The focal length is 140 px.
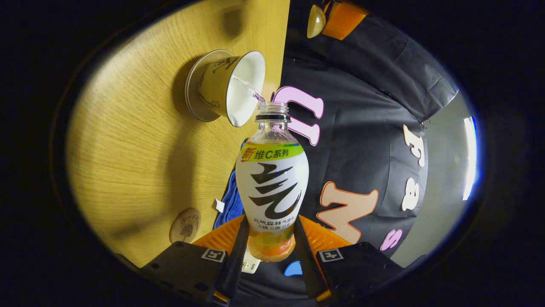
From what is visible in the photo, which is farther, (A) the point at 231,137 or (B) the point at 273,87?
(B) the point at 273,87

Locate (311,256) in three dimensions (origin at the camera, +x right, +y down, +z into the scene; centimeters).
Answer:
(2.5, 7.4, 6.3)

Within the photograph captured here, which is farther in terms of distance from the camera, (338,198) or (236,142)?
(338,198)

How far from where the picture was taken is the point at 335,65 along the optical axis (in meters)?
0.561

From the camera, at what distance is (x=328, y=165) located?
609 mm

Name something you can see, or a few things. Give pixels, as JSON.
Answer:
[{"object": "water bottle", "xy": [271, 187]}, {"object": "teacup", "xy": [228, 87]}]

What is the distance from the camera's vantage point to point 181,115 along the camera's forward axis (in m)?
0.102

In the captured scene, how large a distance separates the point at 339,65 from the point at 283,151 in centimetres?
87.3

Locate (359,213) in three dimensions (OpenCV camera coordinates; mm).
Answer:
(429, 321, 514)

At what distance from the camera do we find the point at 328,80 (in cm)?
57.8

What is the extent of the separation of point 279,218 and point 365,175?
2.221ft

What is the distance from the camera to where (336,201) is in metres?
0.548

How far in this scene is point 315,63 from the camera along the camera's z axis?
576 millimetres

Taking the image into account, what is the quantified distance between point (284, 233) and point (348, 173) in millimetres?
609

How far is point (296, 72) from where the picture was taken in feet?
1.976

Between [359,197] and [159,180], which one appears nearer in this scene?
[159,180]

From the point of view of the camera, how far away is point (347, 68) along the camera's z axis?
55.0 centimetres

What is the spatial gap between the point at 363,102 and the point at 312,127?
359mm
